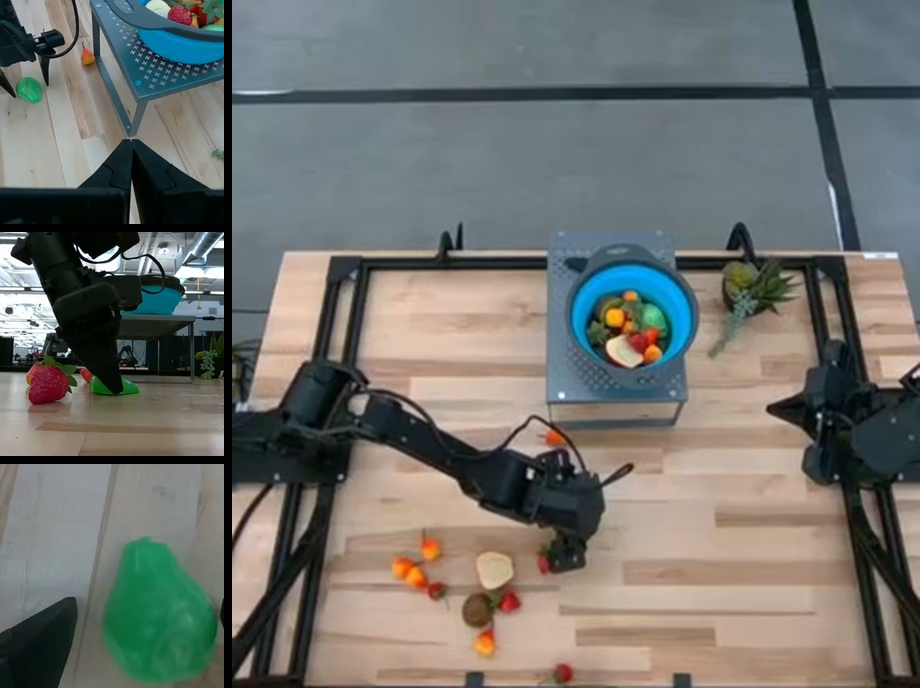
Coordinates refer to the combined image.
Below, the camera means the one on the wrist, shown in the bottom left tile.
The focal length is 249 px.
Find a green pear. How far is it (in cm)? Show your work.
Location: (160, 614)
Edges: (142, 681), (179, 566)
Apparent size = sqrt((179 - 142)^2 + (681 - 566)^2) = 121 px
Actual size: about 4.9 cm
Depth = focal length * actual size / apparent size = 249 * 4.9 / 121 = 10.1 cm
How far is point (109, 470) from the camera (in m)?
0.117
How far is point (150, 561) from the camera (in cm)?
10.2
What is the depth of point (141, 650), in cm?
9.3
